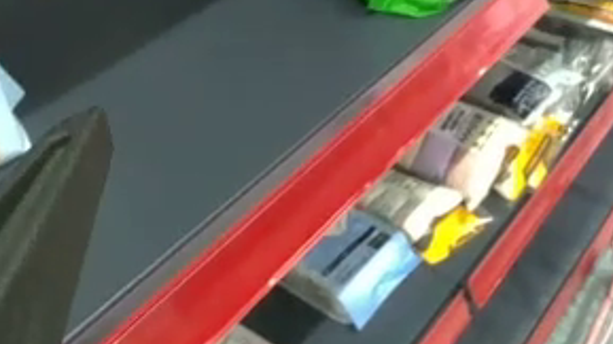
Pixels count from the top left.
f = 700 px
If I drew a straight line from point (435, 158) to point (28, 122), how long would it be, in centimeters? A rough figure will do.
61
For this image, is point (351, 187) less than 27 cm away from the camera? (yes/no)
no
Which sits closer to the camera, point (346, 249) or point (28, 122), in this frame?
point (28, 122)
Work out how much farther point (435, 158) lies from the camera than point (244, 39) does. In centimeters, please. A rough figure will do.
47
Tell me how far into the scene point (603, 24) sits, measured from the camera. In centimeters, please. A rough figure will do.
116
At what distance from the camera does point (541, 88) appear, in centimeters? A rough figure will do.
92
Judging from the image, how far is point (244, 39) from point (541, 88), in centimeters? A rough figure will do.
59
